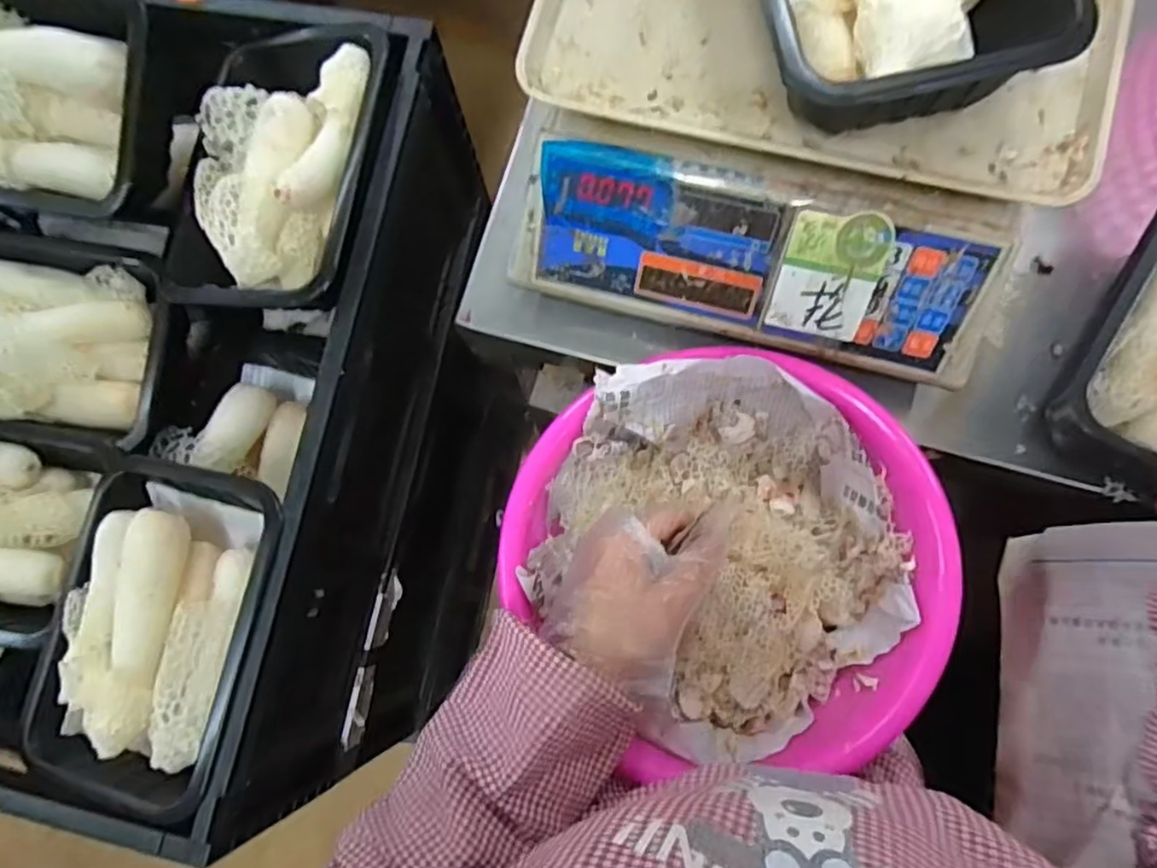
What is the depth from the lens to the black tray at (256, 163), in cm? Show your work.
Opposite edges: (325, 26), (256, 306)
Real size parallel to the image plane ≈ 21.2 cm
Apparent size = √((325 − 256)² + (306 − 26)²) = 288 px
Focal length ≈ 650 px
Depth = focal length × real size / apparent size = 650 × 21.2 / 288 = 47.8 cm
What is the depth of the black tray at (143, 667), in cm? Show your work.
Opposite edges: (169, 476), (74, 794)
Real size parallel to the image plane ≈ 23.1 cm
Apparent size = √((169 − 74)² + (794 − 476)²) = 332 px
Depth = focal length × real size / apparent size = 650 × 23.1 / 332 = 45.2 cm
